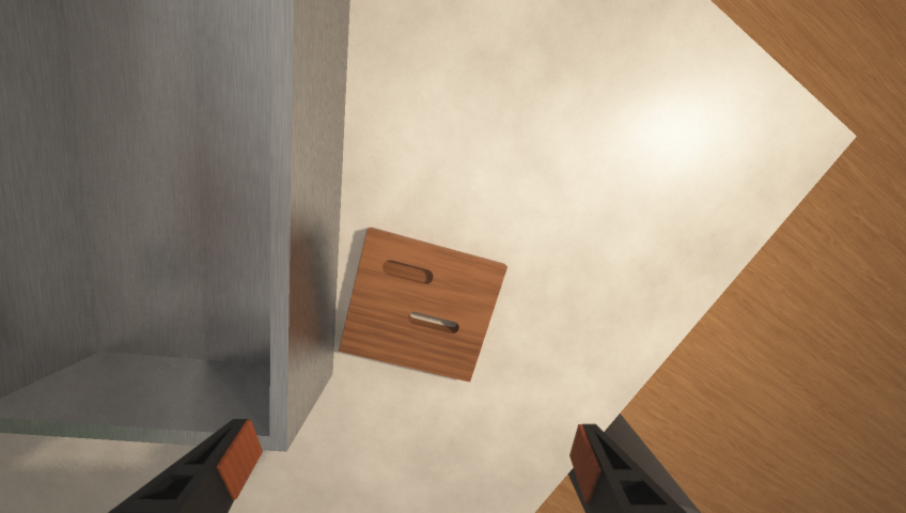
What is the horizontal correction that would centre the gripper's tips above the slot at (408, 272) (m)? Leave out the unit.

0.03

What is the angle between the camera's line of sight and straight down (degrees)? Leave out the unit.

12

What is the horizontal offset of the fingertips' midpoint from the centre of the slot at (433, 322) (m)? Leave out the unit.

0.01

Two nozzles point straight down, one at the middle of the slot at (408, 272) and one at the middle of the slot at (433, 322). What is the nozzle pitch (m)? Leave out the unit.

0.04

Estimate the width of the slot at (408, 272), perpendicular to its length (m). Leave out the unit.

0.01

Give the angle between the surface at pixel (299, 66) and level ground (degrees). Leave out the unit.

90

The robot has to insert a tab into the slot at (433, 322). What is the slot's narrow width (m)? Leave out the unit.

0.01

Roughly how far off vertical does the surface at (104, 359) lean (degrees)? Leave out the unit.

0

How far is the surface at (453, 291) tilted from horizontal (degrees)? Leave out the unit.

0

